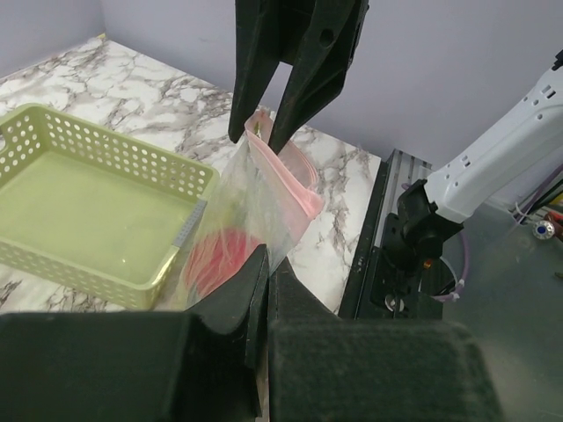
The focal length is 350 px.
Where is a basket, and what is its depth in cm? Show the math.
Pixel: (100, 206)
Opposite edges: (60, 283), (114, 132)
Apparent span = √((114 - 60)² + (283 - 132)²) = 160 px
Physical span ≈ 21.8 cm
Distance = focal length · physical span / apparent span = 350 · 21.8 / 160 = 47.7 cm
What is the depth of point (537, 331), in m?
0.549
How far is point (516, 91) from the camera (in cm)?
62.3
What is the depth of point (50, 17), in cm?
67.7
